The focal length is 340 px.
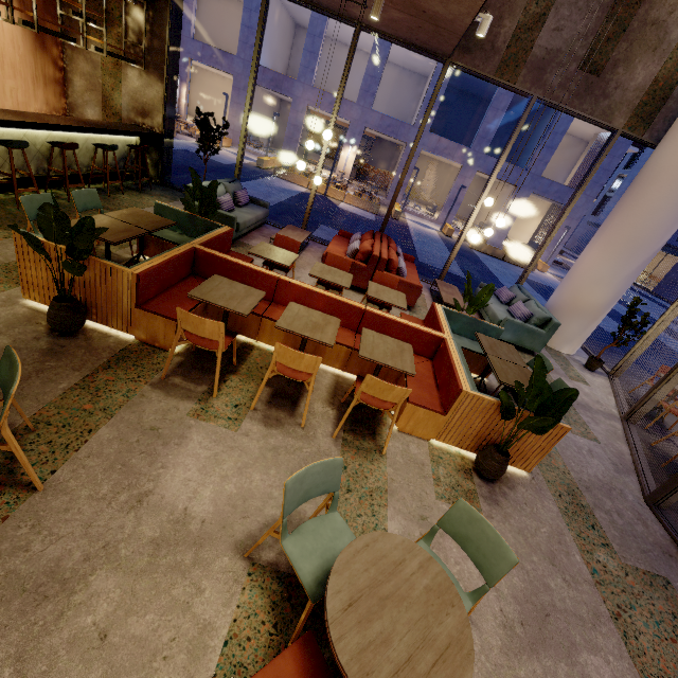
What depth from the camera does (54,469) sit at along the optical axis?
240 cm

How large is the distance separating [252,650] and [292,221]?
1157cm

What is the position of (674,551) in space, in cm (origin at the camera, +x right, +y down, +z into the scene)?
(370, 234, 374)

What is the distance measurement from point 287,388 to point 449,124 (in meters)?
32.1

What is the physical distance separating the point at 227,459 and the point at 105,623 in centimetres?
122

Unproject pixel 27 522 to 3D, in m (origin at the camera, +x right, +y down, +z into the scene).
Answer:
(-1.93, 1.14, 2.10)

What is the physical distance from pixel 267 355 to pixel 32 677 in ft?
10.1

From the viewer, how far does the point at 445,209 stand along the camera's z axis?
24.0 meters

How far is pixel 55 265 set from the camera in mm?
3447

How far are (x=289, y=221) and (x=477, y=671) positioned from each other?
1164cm

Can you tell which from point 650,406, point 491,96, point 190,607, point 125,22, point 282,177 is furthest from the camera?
point 491,96

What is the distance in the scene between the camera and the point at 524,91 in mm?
7184

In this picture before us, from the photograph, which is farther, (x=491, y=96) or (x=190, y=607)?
(x=491, y=96)

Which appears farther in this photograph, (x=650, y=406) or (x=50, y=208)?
(x=650, y=406)

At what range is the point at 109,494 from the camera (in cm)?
238

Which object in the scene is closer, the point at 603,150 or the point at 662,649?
the point at 662,649

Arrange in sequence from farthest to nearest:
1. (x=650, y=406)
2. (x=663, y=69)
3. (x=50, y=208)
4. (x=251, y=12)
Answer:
(x=251, y=12) → (x=663, y=69) → (x=650, y=406) → (x=50, y=208)

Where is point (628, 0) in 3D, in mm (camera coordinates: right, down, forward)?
(5442, -6357, 6367)

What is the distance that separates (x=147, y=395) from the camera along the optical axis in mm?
3189

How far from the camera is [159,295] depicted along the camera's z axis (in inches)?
152

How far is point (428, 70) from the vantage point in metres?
25.0

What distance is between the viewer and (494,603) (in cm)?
262

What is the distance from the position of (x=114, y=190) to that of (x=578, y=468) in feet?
32.9
